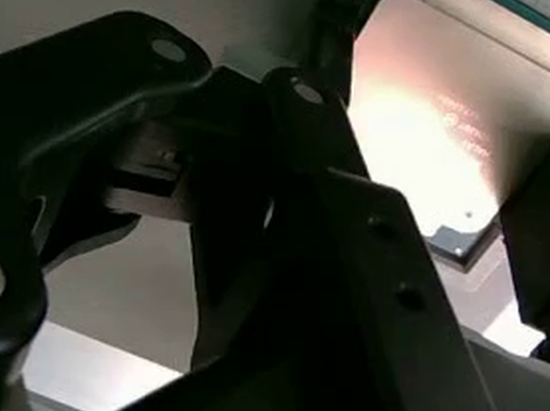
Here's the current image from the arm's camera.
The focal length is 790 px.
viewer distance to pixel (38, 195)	9 centimetres
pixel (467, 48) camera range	14 centimetres
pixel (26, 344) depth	7 centimetres
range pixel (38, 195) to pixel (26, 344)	3 centimetres
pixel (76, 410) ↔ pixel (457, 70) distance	15 centimetres
